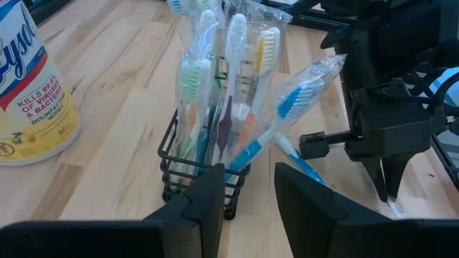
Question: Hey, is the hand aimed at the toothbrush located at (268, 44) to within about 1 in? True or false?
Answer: False

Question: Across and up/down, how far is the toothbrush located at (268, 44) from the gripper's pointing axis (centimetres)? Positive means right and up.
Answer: 1.4, 5.7

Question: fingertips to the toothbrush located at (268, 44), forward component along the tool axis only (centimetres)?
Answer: 6.2

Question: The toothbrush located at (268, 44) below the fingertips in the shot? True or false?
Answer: False

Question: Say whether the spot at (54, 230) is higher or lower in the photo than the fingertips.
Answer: Lower

